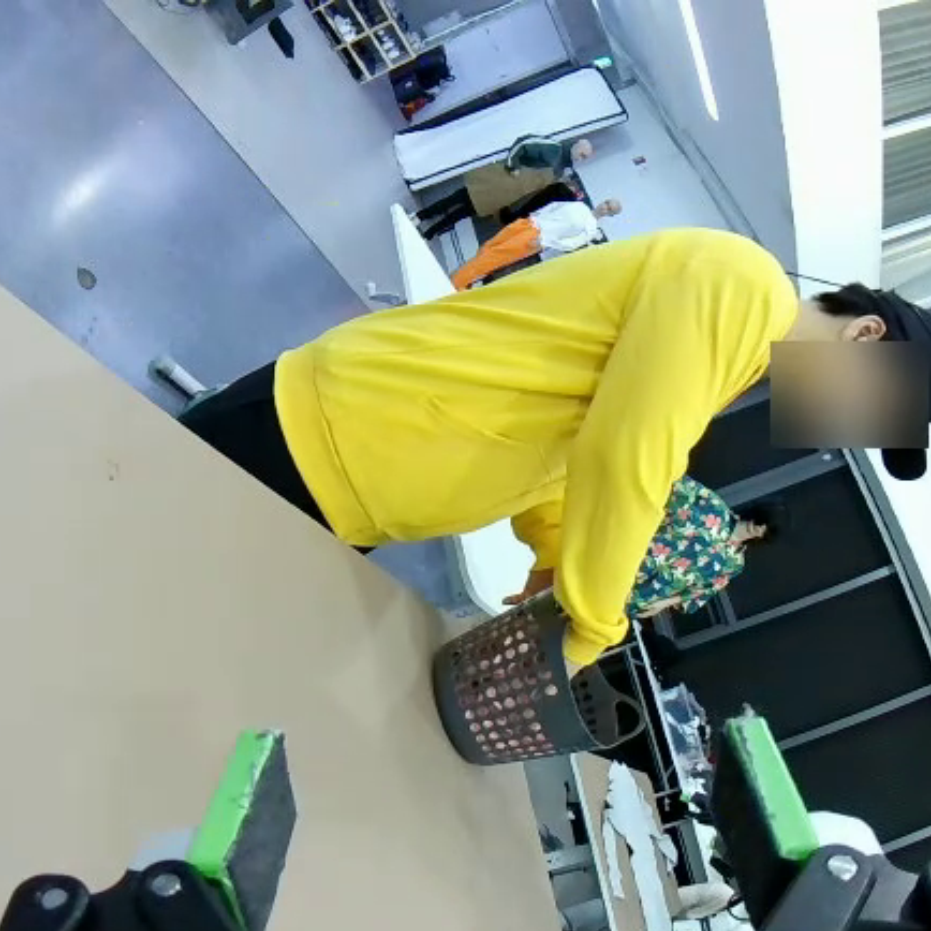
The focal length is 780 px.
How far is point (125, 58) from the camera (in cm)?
235.9
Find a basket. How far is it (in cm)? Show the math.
Position in the image: (511, 685)
Edges: (495, 618), (559, 754)
Apparent span = sqrt((559 - 495)^2 + (754 - 618)^2) = 150 px
Real span: about 20.9 cm
Depth = focal length * real span / apparent span = 780 * 20.9 / 150 = 108.7 cm
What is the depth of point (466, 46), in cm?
488.0
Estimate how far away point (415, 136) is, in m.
5.113
